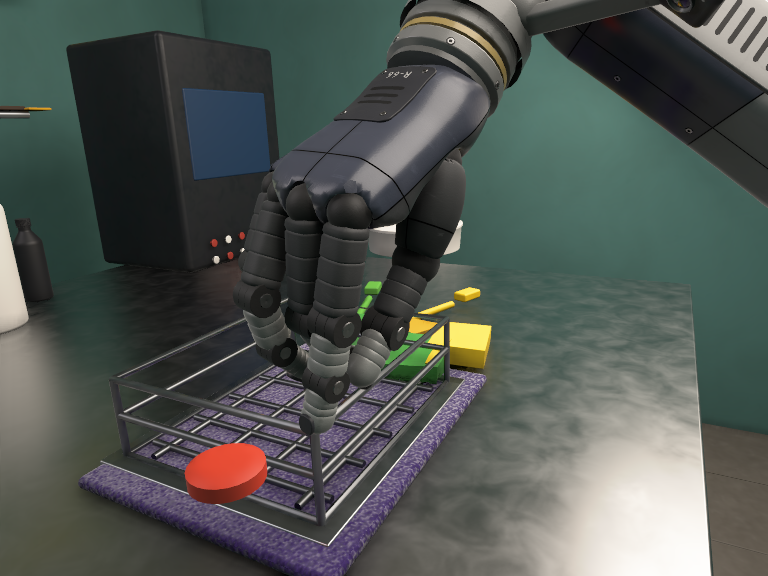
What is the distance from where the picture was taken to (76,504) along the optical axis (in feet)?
2.08

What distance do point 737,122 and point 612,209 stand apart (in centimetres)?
228.7

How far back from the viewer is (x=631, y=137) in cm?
226.6

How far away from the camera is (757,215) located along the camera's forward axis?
213.5cm

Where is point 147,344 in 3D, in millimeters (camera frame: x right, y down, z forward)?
(-490, 117, 1123)

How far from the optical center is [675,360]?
0.96 meters

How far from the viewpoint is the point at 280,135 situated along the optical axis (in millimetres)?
3075

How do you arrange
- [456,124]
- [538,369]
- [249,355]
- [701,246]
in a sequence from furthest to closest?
[701,246] > [249,355] > [538,369] > [456,124]

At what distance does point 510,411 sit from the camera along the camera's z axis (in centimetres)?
80.8

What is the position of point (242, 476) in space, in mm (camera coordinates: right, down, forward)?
(-121, 161, 462)

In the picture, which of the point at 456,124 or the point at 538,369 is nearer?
the point at 456,124

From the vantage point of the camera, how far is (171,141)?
1581mm

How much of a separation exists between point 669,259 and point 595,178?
1.534 feet

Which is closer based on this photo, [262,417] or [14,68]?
[262,417]

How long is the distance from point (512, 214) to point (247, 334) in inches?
68.71

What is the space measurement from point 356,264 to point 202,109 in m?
1.64

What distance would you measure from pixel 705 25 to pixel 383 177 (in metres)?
0.17

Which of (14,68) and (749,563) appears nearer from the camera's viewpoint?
(749,563)

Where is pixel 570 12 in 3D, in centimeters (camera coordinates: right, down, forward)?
(8.1, -12.0, 23.6)

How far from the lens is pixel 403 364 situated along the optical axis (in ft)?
2.84

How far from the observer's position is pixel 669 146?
7.255ft

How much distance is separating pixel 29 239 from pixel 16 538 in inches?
41.78

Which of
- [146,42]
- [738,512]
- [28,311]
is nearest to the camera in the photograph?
[28,311]
